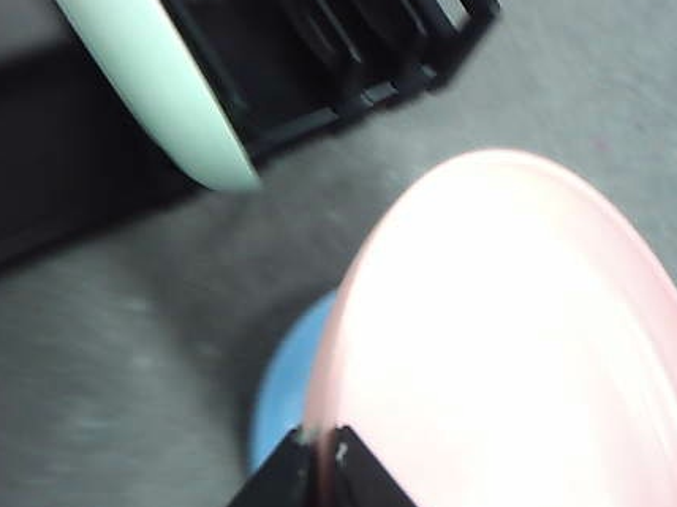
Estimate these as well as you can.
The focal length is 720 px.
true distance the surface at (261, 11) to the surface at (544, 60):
205 mm.
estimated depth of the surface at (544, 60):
522 mm.
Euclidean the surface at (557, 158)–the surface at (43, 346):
345 mm.
